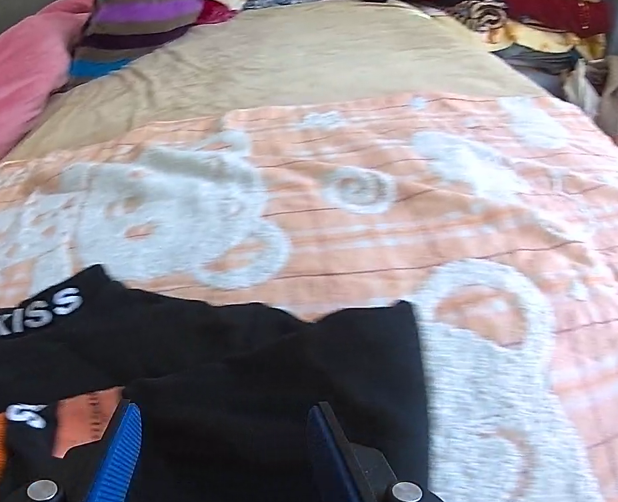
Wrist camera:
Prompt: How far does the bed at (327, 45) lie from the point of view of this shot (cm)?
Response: 79.3 cm

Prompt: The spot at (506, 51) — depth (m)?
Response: 1.211 m

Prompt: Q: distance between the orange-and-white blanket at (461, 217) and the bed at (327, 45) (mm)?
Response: 632 mm

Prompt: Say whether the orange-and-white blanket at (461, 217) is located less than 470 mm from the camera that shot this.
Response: yep

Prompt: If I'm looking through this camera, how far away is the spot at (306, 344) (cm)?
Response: 20.2 cm

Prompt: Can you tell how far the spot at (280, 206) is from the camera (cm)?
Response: 34.1 cm

